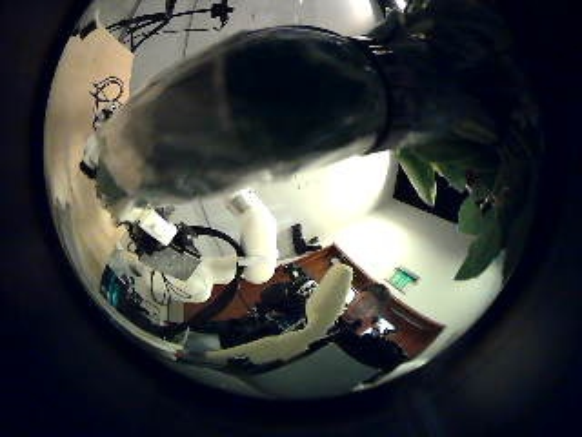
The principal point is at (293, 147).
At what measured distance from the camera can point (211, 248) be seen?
3.371 ft

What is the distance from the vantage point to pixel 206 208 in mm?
1003

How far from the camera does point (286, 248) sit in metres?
1.203

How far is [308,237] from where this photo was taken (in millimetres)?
1303

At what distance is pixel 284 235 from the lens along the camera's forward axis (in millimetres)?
1202

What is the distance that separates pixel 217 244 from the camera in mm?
1052

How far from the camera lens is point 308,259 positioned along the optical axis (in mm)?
1180

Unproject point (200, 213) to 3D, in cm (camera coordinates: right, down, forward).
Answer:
(-80.4, 57.8, 98.4)

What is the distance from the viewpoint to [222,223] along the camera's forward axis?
3.493ft

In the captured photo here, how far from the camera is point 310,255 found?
117.7 centimetres
